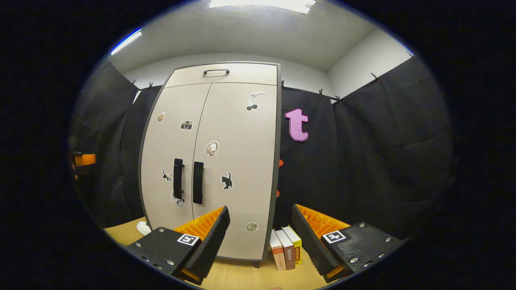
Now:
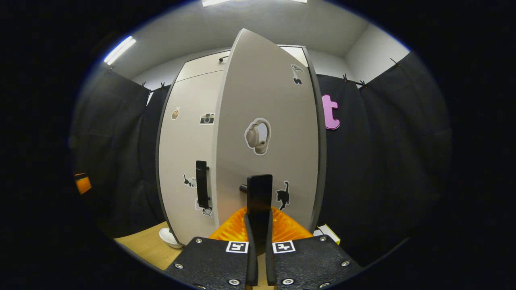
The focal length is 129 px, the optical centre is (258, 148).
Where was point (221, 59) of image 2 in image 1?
[205, 71]
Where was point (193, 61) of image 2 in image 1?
[182, 69]
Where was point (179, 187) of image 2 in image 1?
[158, 181]
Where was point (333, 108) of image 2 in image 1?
[303, 122]
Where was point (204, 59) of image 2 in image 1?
[192, 69]
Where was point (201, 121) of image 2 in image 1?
[182, 126]
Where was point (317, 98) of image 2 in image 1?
[277, 115]
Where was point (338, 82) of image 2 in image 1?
[311, 97]
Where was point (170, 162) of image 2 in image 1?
[152, 158]
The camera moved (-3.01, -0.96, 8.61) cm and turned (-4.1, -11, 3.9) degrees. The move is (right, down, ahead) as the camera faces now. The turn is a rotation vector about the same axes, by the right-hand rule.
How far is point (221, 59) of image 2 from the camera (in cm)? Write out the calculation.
Match in image 1: (205, 71)
Lens distortion: too large to triangulate
Estimated depth ≈ 37.7 cm
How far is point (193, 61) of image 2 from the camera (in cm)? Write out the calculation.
Match in image 1: (182, 69)
Lens distortion: too large to triangulate
Estimated depth ≈ 39.9 cm
